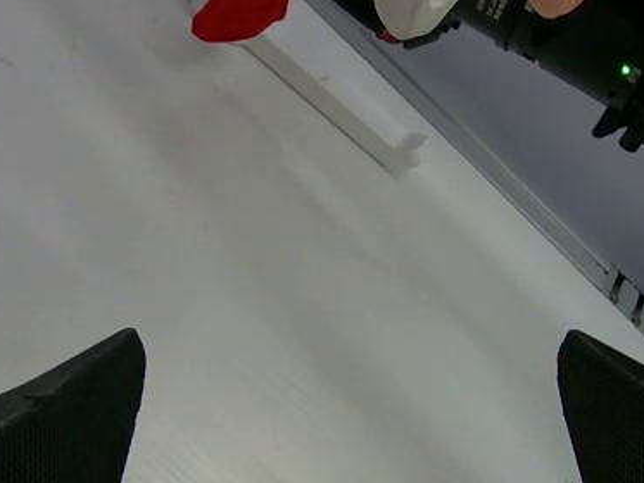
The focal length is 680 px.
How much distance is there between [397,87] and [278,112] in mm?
149

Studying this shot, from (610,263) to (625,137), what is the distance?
1.241 ft

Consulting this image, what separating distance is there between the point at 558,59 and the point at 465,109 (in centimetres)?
34.2

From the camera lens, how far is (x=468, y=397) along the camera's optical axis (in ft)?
1.490

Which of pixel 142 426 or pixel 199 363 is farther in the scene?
pixel 199 363

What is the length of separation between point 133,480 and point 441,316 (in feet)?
0.781

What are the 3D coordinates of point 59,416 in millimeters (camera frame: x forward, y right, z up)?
(108, -41, -28)

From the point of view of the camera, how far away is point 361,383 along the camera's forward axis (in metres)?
0.420

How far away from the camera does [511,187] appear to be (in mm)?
612

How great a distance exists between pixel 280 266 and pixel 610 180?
0.371 meters

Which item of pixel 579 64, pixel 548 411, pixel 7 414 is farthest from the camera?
pixel 548 411

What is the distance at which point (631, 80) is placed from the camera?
0.994 feet

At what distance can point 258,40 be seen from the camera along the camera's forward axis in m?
0.510

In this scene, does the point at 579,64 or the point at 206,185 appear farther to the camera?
the point at 206,185

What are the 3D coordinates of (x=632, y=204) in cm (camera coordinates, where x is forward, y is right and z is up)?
(63.9, 30.1, 3.6)

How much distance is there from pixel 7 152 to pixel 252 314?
0.164 meters

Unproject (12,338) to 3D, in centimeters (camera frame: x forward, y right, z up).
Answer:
(34.0, -15.1, -4.8)

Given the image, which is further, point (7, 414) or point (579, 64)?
point (579, 64)

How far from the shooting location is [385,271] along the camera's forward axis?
47.5 centimetres

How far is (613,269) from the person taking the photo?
2.092 feet

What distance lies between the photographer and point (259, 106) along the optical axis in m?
0.496

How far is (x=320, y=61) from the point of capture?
1.728 feet

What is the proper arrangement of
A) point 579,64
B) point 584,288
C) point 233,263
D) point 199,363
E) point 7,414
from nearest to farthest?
1. point 7,414
2. point 579,64
3. point 199,363
4. point 233,263
5. point 584,288
